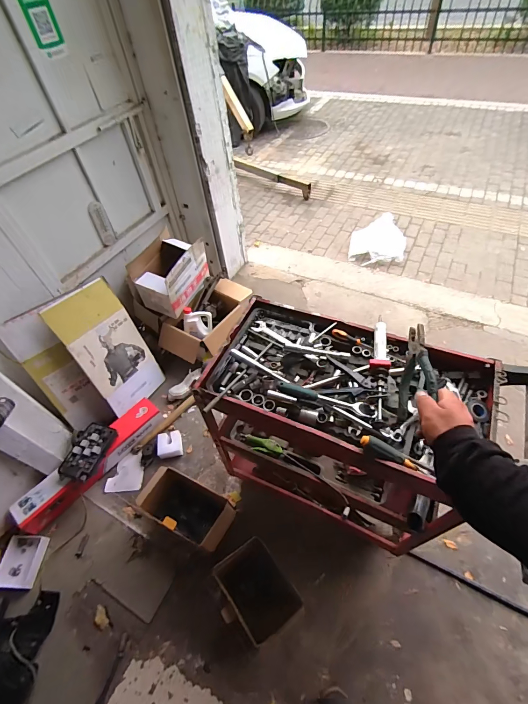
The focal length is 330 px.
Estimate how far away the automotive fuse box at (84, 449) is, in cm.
147.6
